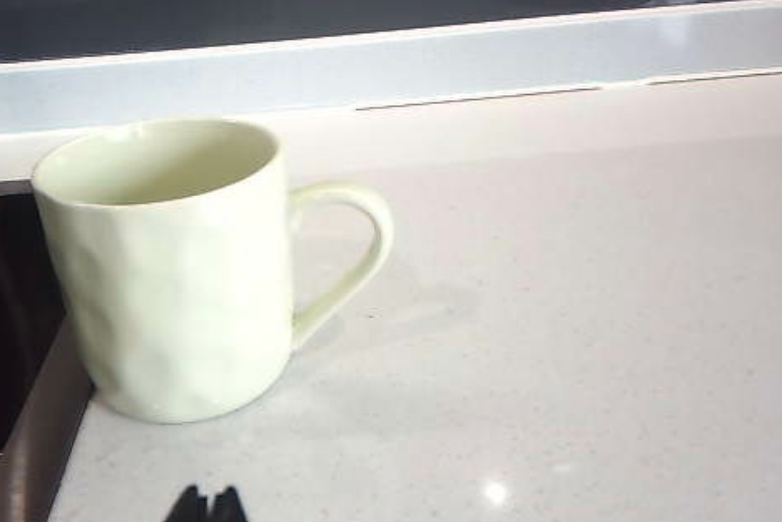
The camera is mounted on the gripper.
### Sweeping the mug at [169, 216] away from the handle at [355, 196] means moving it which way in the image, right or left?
Left.

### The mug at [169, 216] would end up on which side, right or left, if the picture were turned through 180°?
Right.

